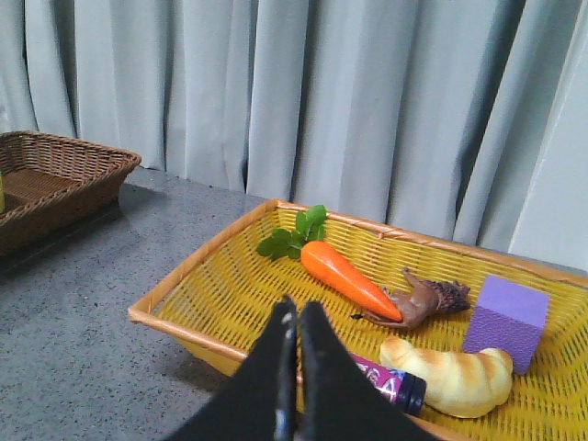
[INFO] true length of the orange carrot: 14.3cm
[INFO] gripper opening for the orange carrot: 3.0cm
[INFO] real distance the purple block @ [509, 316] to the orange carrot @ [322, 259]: 20.0cm
